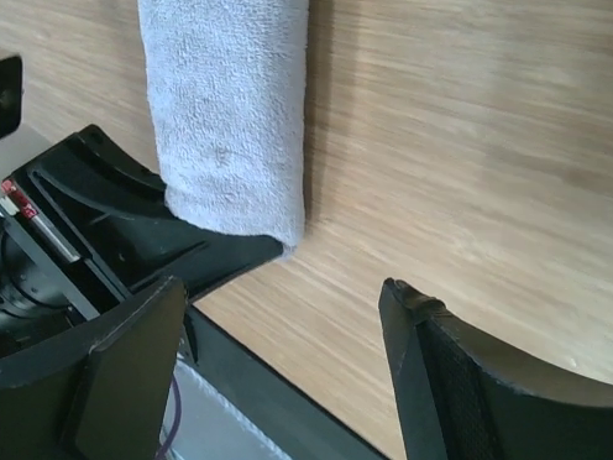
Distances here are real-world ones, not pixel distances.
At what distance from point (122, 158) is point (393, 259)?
0.15 m

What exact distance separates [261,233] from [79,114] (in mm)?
271

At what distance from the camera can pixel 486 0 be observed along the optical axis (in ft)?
0.47

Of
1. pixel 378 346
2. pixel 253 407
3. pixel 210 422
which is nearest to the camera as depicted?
pixel 378 346

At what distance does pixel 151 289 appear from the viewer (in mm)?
127

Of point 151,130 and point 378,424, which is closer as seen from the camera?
point 378,424

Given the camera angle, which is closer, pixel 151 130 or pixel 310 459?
pixel 151 130

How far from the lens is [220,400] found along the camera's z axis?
50.2cm

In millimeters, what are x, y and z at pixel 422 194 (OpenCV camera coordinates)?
(46, -14, 196)

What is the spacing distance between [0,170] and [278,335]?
0.665ft

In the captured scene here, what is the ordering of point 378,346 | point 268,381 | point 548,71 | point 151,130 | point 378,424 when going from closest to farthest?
point 548,71 → point 378,346 → point 378,424 → point 151,130 → point 268,381

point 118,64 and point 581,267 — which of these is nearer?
point 581,267

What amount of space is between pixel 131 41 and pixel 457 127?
220 millimetres

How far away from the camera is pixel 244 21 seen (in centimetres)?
16.8

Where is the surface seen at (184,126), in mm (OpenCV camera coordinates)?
(-52, -44, 203)

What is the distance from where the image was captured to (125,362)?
96 millimetres

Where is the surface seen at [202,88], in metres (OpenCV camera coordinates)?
(-0.041, -0.056, 0.190)

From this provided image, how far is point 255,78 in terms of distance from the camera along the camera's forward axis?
0.18 meters

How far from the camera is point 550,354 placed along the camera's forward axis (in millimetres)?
189

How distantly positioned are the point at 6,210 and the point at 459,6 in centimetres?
20.8

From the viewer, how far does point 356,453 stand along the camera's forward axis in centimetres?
34.4

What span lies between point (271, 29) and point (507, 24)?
7.6cm

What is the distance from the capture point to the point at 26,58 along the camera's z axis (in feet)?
1.44
